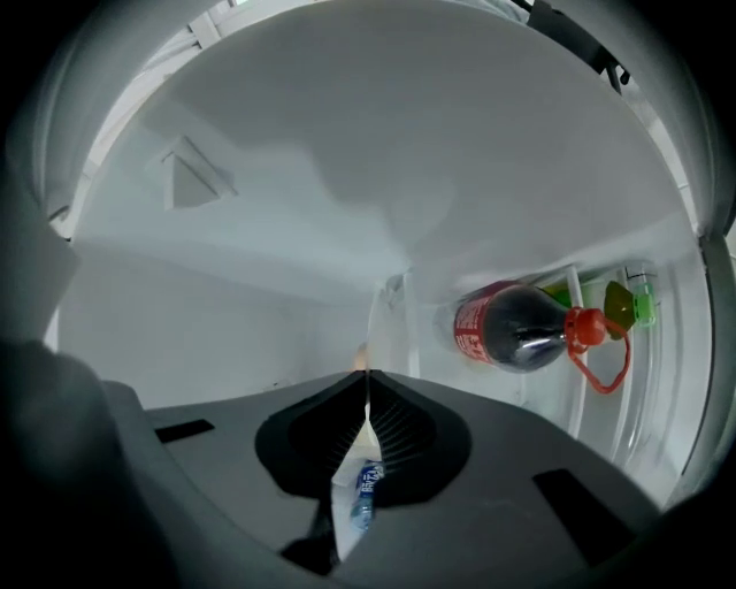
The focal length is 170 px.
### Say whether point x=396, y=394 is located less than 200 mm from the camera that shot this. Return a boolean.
true

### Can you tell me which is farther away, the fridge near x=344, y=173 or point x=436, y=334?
point x=436, y=334

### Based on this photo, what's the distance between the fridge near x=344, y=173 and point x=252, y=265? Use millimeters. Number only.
106

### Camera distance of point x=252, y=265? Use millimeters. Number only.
117

